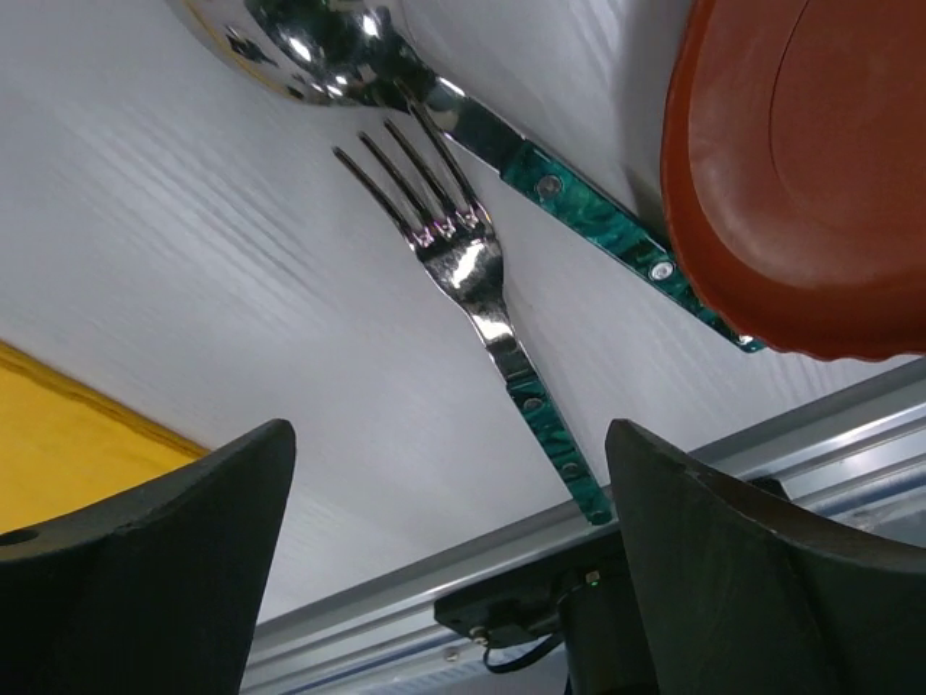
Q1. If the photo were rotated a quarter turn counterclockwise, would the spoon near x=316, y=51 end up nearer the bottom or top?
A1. bottom

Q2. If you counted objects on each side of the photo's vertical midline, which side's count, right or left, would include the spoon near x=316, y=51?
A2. left

